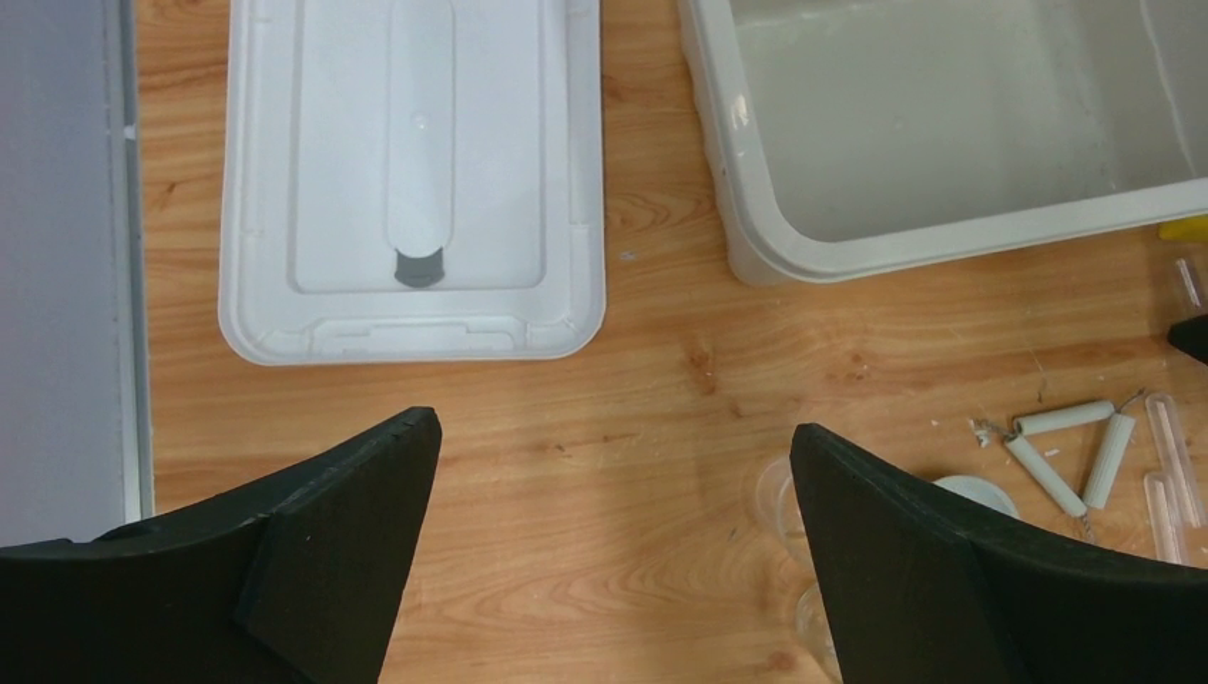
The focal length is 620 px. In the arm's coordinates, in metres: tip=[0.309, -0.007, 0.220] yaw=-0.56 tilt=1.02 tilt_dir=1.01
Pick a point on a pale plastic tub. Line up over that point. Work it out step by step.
Pale plastic tub: pixel (938, 128)
Going straight down, the gripper lands at: (617, 435)
Error right in the picture: about 0.193 m
Error up in the picture: about 0.188 m
Picture right, in the arm's axes = (cos(yaw), sin(yaw)) = (cos(-0.56), sin(-0.56)) = (0.847, -0.531)
Picture up, in the arm's axes = (-sin(yaw), cos(yaw)) = (0.531, 0.847)
Move = error right * picture right + error up * picture up = 0.193 * (0.847, -0.531) + 0.188 * (0.531, 0.847) = (0.263, 0.057) m
New position = tip + move = (0.309, -0.007) + (0.263, 0.057) = (0.572, 0.050) m
Length of the move = sqrt(0.263^2 + 0.057^2) = 0.269 m
Lined up before moving (within 0.02 m)? 0.269 >= 0.02, so no
